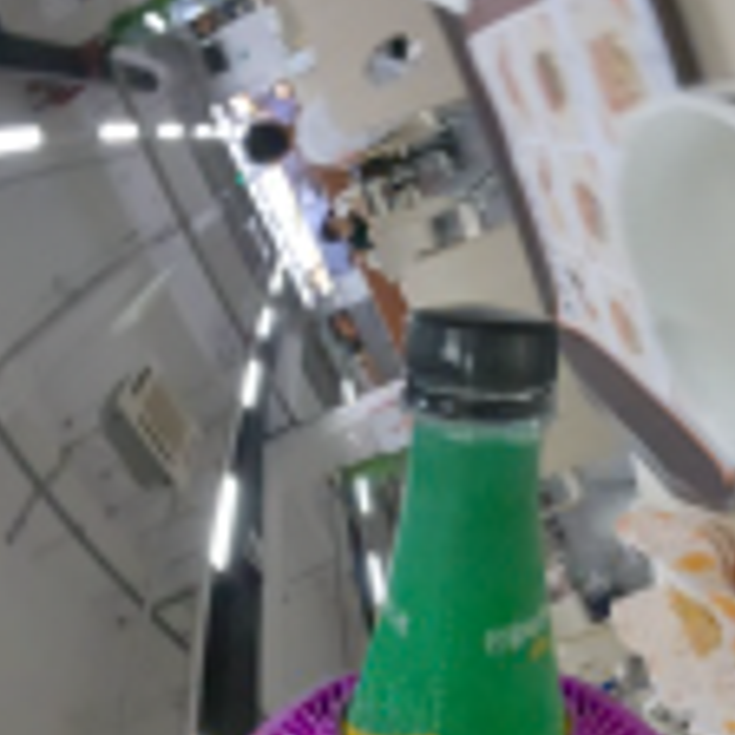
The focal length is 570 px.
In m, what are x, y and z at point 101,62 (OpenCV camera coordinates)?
(-3.189, -3.625, 5.340)

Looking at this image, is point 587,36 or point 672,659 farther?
point 672,659

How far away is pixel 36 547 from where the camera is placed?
328.7 cm

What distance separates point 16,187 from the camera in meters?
4.073

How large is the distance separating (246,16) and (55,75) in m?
2.903

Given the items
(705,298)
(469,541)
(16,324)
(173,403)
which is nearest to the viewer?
(469,541)

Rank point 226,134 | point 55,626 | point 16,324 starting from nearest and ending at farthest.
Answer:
point 55,626, point 16,324, point 226,134

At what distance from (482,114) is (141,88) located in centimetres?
761.9

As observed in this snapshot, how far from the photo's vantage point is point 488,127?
0.443 meters

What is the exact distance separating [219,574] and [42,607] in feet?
4.631

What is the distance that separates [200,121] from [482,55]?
25.653 ft

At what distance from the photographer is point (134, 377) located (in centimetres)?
410.2

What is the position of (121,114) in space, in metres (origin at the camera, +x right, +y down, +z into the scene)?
(-3.130, -3.209, 6.109)

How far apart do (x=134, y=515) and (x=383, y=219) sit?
3.150 meters

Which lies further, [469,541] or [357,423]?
[357,423]

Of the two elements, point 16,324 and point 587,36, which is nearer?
point 587,36

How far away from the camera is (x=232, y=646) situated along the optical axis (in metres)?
3.733

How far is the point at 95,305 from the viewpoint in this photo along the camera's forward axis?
4.879 metres

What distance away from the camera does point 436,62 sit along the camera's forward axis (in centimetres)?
53.0

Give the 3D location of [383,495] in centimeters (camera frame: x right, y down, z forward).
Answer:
(21.5, 182.6, 811.9)

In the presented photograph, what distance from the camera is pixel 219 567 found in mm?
4018

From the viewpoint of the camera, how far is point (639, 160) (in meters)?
0.117

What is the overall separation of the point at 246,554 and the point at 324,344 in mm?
3979
